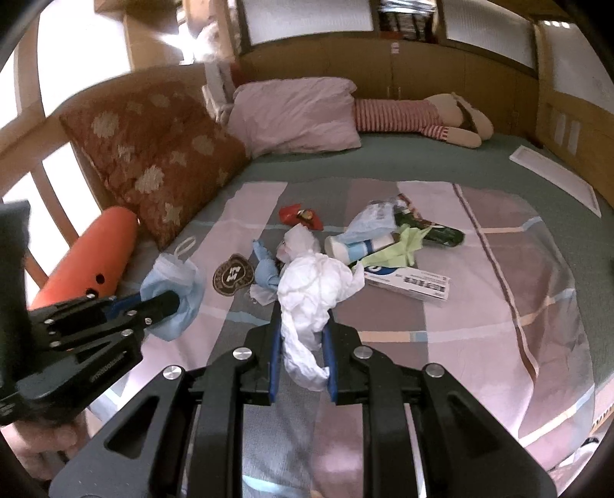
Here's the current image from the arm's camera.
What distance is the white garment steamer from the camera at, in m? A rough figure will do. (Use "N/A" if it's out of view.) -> N/A
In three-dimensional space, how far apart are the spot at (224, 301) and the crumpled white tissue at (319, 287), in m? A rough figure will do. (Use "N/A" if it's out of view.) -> 0.27 meters
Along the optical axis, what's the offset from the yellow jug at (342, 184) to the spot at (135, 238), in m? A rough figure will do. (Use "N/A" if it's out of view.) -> N/A
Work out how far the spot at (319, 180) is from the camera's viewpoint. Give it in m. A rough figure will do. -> 0.59 meters
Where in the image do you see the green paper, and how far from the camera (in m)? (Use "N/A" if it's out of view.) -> (399, 249), 0.30 meters
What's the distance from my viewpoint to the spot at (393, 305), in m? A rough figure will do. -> 0.29 meters
